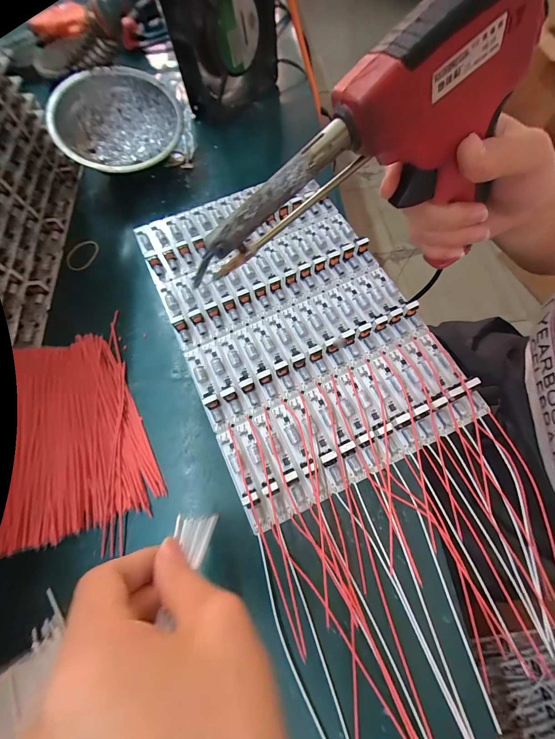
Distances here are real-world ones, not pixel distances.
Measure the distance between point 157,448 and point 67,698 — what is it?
0.150 metres

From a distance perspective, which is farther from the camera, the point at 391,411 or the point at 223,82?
the point at 223,82

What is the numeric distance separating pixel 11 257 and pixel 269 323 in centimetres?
24.5

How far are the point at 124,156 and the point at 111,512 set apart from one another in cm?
36.5

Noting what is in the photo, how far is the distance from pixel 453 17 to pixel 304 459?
229mm

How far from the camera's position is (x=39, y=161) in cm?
31.0

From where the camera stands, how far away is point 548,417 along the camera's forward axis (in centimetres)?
22.6

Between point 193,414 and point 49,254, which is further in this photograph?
point 49,254

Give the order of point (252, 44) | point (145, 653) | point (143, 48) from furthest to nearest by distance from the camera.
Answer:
point (143, 48), point (252, 44), point (145, 653)

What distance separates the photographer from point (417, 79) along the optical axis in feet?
0.389

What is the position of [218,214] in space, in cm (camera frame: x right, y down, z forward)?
(-6.0, -15.7, 28.8)

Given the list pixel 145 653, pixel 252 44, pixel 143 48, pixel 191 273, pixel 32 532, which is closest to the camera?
pixel 145 653

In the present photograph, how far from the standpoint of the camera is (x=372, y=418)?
8.51 inches

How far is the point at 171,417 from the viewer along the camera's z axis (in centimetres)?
22.6

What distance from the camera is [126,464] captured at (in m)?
0.210

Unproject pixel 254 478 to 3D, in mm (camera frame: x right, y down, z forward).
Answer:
(-17, 79, 205)

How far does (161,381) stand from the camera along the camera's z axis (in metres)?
0.237

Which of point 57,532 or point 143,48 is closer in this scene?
point 57,532

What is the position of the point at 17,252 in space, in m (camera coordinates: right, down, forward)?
(-0.241, -0.109, 0.265)

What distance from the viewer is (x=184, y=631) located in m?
0.097

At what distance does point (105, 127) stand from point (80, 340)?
0.272m

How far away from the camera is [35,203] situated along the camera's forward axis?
0.970ft

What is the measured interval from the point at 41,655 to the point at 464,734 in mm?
245
